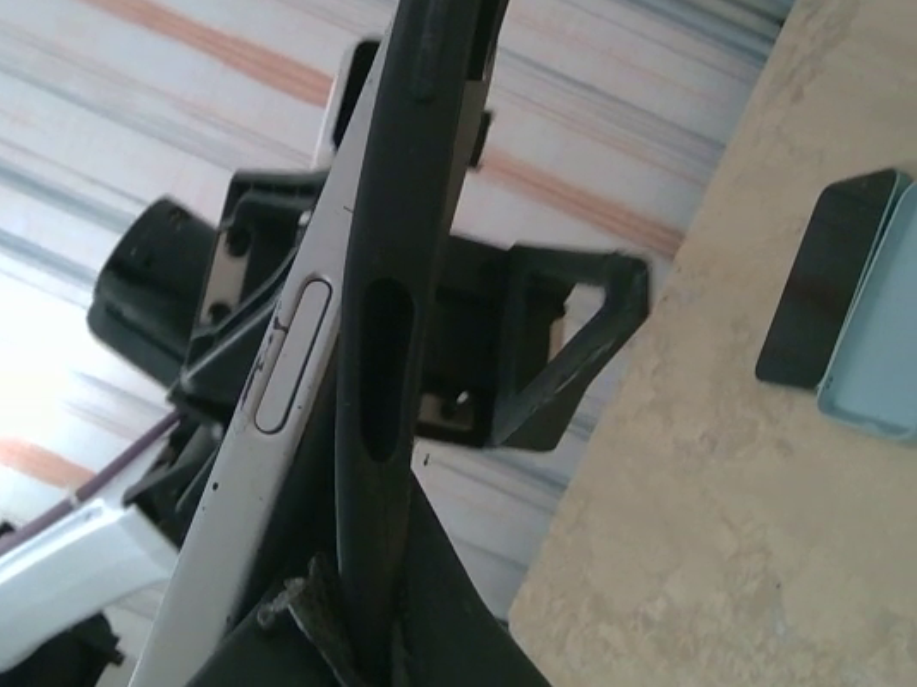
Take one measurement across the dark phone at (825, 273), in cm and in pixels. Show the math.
Real size ≈ 14.4 cm
Endpoints: (782, 383), (865, 175)
Size in pixels = √((865 − 782)² + (383 − 175)²) = 224 px
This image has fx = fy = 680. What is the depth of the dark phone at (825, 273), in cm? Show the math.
Distance from the camera = focal length × real size ÷ size in pixels = 680 × 14.4 ÷ 224 = 43.7 cm
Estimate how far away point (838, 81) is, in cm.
52.6
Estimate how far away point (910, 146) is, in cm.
42.0
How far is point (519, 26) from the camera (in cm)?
73.1
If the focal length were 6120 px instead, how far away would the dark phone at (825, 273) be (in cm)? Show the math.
Distance from the camera = focal length × real size ÷ size in pixels = 6120 × 14.4 ÷ 224 = 393.4 cm
